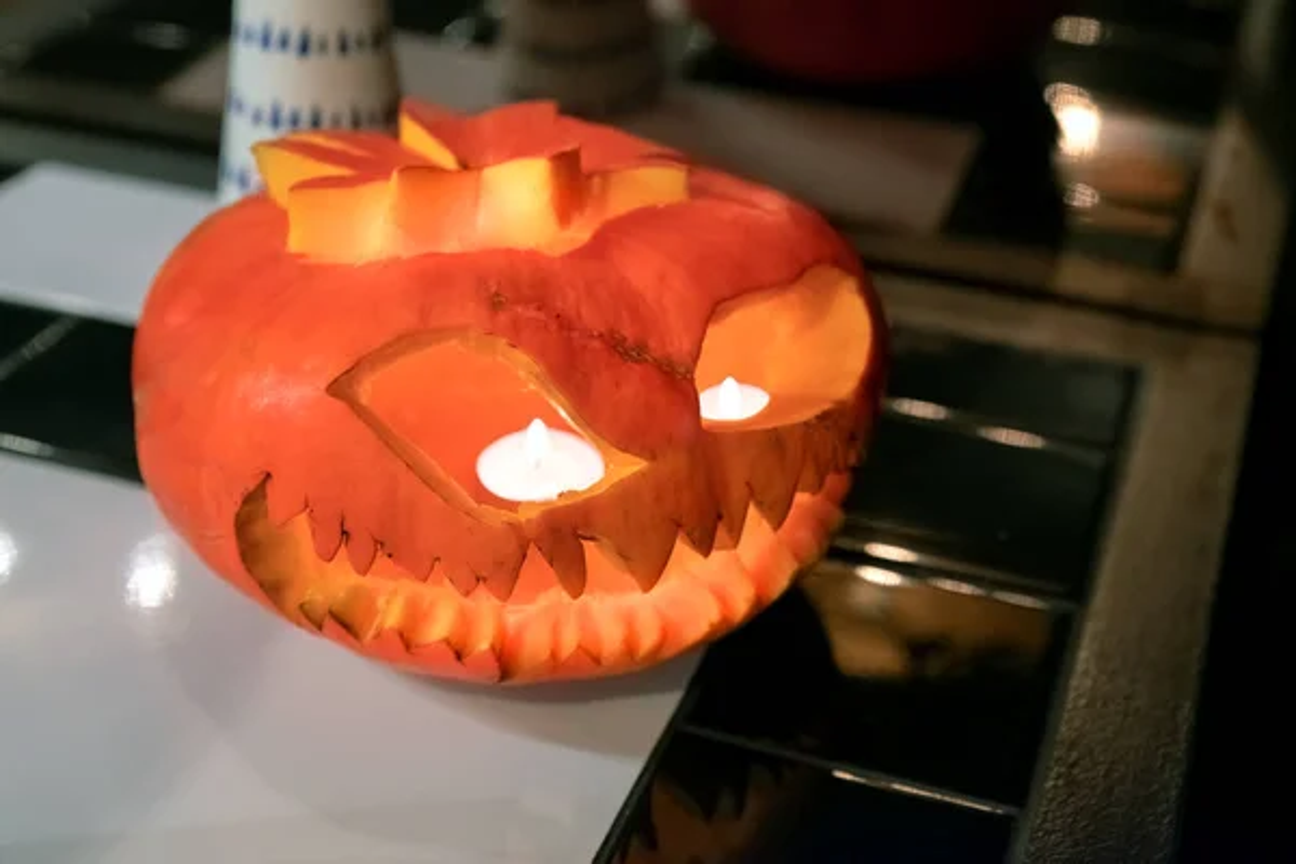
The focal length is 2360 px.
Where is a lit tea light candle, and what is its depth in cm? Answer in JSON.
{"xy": [538, 465], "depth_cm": 70.9}
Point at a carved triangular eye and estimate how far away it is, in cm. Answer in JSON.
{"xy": [469, 415], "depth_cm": 73.2}
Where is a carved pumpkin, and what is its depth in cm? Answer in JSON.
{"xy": [478, 348], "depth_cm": 66.3}
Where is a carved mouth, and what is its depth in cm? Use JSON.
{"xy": [534, 603], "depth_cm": 68.9}
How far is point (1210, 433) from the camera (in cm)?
88.9
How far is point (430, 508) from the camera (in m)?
0.66
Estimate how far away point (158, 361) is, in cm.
69.7
